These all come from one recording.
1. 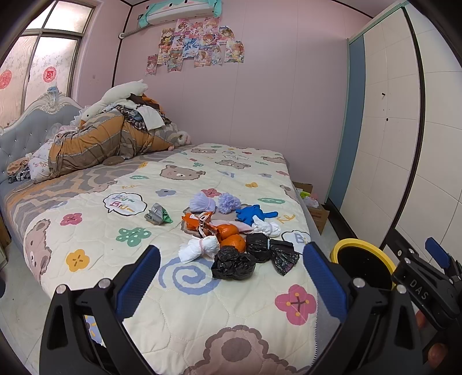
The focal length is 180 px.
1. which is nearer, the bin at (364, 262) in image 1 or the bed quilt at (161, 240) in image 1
the bed quilt
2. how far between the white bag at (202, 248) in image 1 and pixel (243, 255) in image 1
3.4 inches
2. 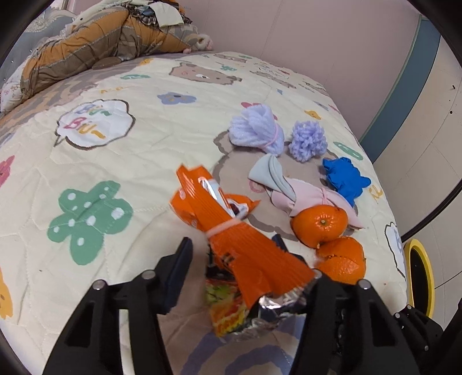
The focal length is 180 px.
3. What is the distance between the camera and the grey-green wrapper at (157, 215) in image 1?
17.3 inches
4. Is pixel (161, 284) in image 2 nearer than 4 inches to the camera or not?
yes
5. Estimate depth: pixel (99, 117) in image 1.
37.9 inches
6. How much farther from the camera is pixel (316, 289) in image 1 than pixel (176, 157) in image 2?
3.6 inches
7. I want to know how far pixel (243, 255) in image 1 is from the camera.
12.0 inches
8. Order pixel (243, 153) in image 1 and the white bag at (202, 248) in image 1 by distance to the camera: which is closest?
the white bag at (202, 248) in image 1
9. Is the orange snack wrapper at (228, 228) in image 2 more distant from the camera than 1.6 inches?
yes
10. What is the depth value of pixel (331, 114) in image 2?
21.0 inches
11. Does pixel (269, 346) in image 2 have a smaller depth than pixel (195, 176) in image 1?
yes
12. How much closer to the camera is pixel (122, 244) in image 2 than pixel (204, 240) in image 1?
9.0 inches
